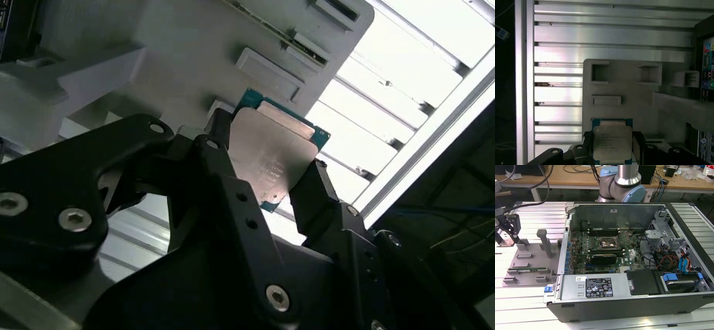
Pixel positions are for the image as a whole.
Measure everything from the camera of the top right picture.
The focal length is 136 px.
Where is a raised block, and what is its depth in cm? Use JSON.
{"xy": [606, 100], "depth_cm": 25.9}
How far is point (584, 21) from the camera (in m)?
0.266
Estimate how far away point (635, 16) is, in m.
0.271
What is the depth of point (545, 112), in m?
0.272
